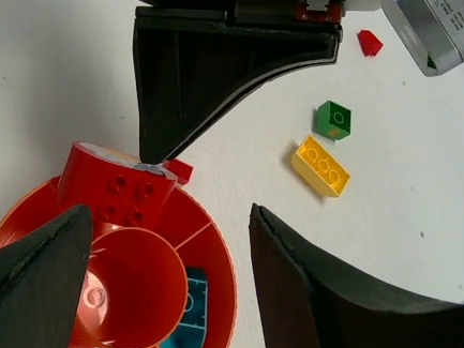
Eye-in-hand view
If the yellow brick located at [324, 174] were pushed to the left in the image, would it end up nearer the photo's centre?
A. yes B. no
A

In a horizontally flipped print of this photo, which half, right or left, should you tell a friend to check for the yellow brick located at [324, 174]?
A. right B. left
B

